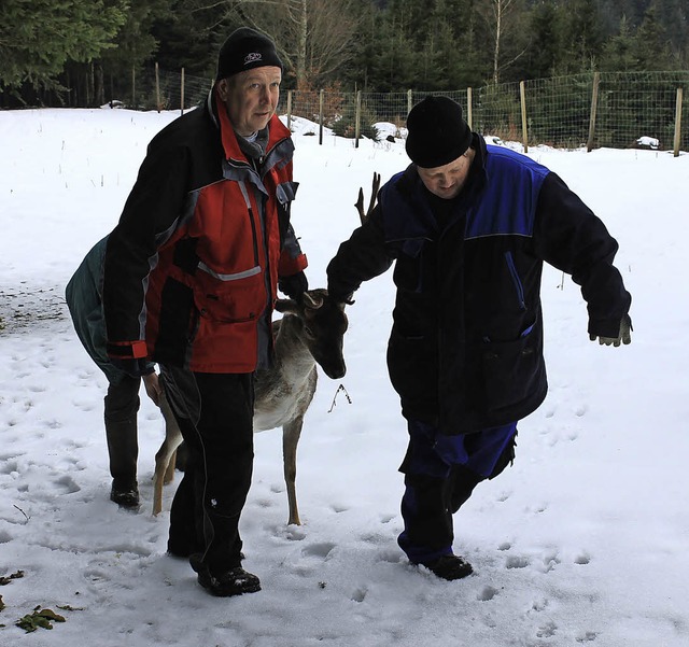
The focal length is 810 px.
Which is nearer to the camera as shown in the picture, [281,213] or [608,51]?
[281,213]

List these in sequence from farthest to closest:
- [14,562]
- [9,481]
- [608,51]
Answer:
[608,51], [9,481], [14,562]

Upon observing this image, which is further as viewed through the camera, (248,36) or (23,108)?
(23,108)

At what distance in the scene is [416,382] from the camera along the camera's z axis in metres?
3.32

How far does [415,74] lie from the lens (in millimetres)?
29797

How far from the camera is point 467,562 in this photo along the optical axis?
3557 mm

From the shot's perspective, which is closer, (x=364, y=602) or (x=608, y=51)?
(x=364, y=602)

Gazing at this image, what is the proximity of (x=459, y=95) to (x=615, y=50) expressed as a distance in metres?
7.63

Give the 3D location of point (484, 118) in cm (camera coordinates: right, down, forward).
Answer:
(377, -548, 2164)

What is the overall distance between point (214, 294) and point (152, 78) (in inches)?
1154

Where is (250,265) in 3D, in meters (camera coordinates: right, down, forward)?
(-0.36, -0.22, 3.11)

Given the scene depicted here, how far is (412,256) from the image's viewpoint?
3234mm

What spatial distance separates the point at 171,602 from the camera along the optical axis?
332cm

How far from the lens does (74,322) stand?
4.21m

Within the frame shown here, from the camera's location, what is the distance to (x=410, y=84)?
30.1 metres

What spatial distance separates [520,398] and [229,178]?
4.63ft

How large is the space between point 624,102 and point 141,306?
775 inches

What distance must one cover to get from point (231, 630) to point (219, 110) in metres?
1.99

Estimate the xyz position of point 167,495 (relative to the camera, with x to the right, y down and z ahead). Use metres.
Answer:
(-0.98, 0.95, 4.47)

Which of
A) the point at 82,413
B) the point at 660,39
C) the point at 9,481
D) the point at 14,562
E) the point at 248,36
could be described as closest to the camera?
the point at 248,36

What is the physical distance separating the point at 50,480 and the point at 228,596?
1.75m

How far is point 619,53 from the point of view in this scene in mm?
26719

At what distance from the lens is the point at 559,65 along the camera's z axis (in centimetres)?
3038
